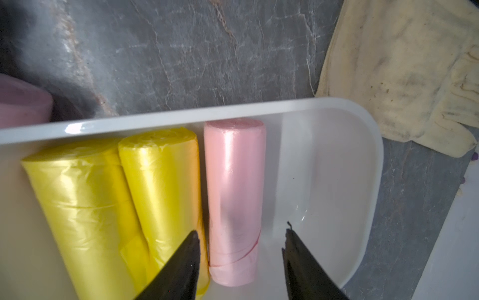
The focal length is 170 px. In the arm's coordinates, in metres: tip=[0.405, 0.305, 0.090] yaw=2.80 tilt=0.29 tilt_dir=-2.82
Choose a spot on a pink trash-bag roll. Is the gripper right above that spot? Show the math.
Pink trash-bag roll: pixel (234, 182)
Going straight down, the gripper lands at: (233, 215)
Gap right in the image ≈ 0.001 m
Gap up in the image ≈ 0.025 m
Image right, in the arm's axes = (cos(yaw), sin(yaw)) = (cos(2.80), sin(2.80)) = (-0.942, 0.335)
Image up, in the arm's axes = (-sin(yaw), cos(yaw)) = (-0.335, -0.942)
Move = gap right · image right + gap up · image up = 0.001 · (-0.942, 0.335) + 0.025 · (-0.335, -0.942) = (-0.009, -0.023) m
New position = tip + move = (0.405, 0.305) + (-0.009, -0.023) = (0.396, 0.282) m
Distance to move = √((-0.009)² + (-0.023)²) = 0.025 m
Lined up (within 0.02 m)? 0.025 ≥ 0.02, so no
